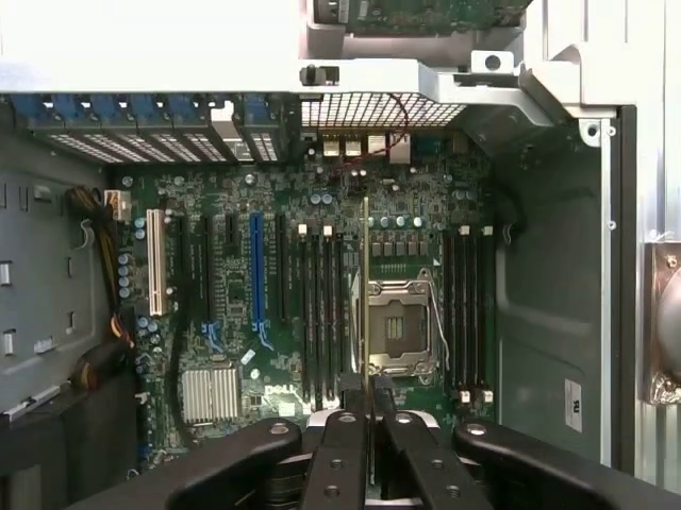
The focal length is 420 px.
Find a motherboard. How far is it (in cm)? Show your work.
Location: (256, 250)
Opposite edges: (135, 317), (492, 270)
Size in the image = sqrt((492 - 135)^2 + (317 - 270)^2) = 360 px
Physical size: about 30.8 cm
Distance from the camera = focal length * physical size / size in the image = 420 * 30.8 / 360 = 35.9 cm
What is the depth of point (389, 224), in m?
0.362
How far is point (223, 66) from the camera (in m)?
0.202
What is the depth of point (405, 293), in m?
0.361
